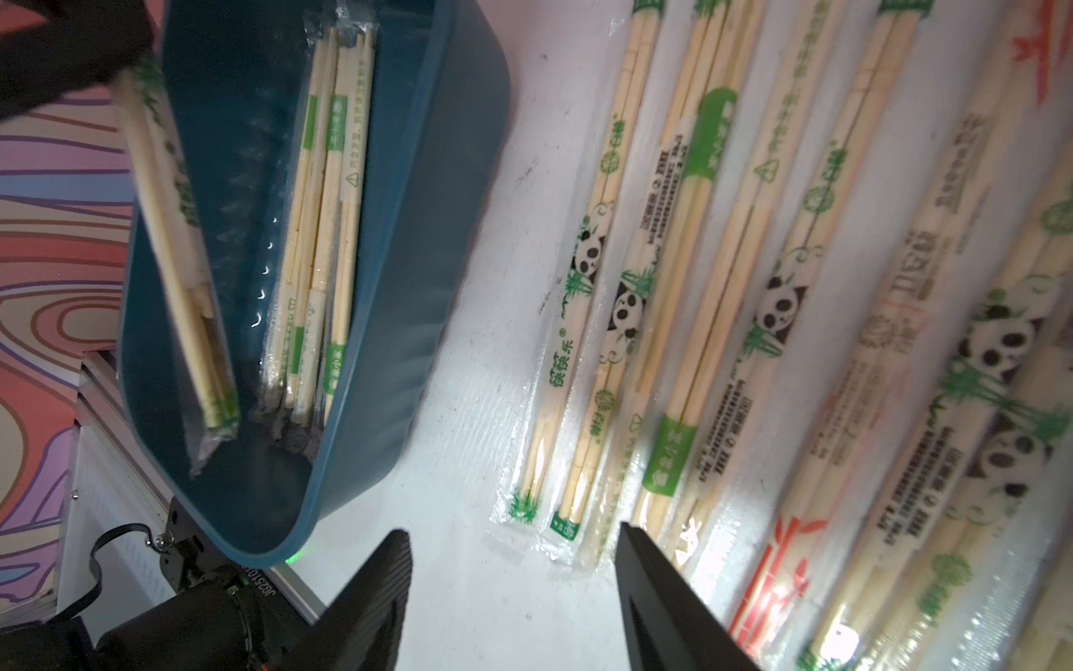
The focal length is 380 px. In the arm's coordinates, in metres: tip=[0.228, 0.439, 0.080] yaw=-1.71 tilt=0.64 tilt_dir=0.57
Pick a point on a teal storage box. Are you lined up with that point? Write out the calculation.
Teal storage box: at (259, 497)
Where the gripper would land if it went straight down: (591, 471)
Gap right in the image ≈ -0.152 m
Gap up in the image ≈ -0.023 m
Image right, in the arm's axes = (cos(yaw), sin(yaw)) = (cos(-1.71), sin(-1.71)) = (-0.139, -0.990)
Image up, in the arm's axes = (-sin(yaw), cos(yaw)) = (0.990, -0.139)
Move = gap right × image right + gap up × image up = -0.152 × (-0.139, -0.990) + (-0.023) × (0.990, -0.139) = (-0.002, 0.154) m
Goal = tip + move = (0.228, 0.439) + (-0.002, 0.154) = (0.226, 0.593) m
Length of the move = √((-0.002)² + 0.154²) = 0.154 m
Lined up (within 0.02 m)? 0.154 ≥ 0.02, so no
